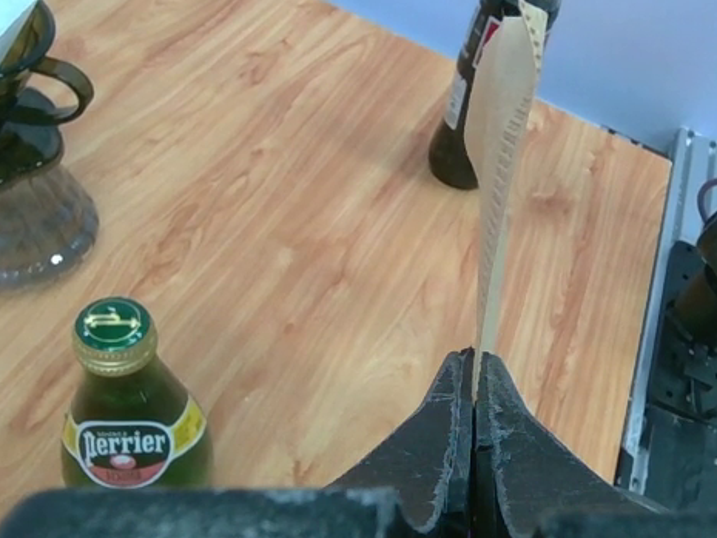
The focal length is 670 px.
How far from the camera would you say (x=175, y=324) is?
48.5 cm

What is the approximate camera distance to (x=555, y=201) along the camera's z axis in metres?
0.63

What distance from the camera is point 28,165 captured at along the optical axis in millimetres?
423

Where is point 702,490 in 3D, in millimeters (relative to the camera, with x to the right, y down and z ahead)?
(254, 165, 453)

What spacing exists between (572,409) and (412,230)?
203 millimetres

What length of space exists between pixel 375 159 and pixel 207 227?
170mm

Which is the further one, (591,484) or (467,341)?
(467,341)

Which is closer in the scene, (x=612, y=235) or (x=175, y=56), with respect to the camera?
(x=612, y=235)

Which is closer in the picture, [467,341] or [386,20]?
[467,341]

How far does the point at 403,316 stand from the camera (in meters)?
0.52

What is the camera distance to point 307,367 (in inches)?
18.82

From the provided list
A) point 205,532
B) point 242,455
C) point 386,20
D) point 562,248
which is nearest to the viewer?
point 205,532

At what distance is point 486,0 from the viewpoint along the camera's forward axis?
0.50 metres

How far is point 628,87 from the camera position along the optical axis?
75.2 centimetres

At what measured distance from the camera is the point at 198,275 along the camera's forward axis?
514 mm

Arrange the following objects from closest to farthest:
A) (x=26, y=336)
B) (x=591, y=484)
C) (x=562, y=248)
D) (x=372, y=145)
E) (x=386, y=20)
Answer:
(x=591, y=484) < (x=26, y=336) < (x=562, y=248) < (x=372, y=145) < (x=386, y=20)

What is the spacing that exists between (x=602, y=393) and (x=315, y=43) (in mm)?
464

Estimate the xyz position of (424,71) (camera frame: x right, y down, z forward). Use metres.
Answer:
(0.074, -0.214, 0.729)

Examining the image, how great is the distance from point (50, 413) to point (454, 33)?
1.991ft

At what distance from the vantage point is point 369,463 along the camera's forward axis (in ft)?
0.29

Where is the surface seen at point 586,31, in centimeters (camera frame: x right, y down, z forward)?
(25.9, -27.2, 73.4)

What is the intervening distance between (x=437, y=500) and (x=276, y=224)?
495 millimetres

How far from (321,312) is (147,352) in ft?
0.81
